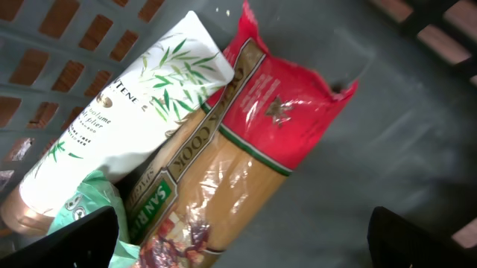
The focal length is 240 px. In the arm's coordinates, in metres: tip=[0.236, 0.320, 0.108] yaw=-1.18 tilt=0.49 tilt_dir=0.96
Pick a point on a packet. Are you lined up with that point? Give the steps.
Packet: at (222, 164)
Going straight down, the gripper lands at: (264, 184)
Offset right in the picture ~ -0.026 m
Offset up in the picture ~ 0.012 m
Picture right, in the arm's axes = (cos(yaw), sin(yaw)) = (cos(-1.18), sin(-1.18)) = (0.381, -0.925)
Picture up, in the arm's axes = (-sin(yaw), cos(yaw)) = (0.925, 0.381)
Move = offset right * picture right + offset up * picture up = -0.026 * (0.381, -0.925) + 0.012 * (0.925, 0.381) = (0.001, 0.029) m
Goal = tip + move = (0.236, 0.320) + (0.001, 0.029) = (0.237, 0.349) m
Length of the move = sqrt(0.001**2 + 0.029**2) = 0.029 m
Lined up (within 0.02 m)? 0.029 >= 0.02, so no
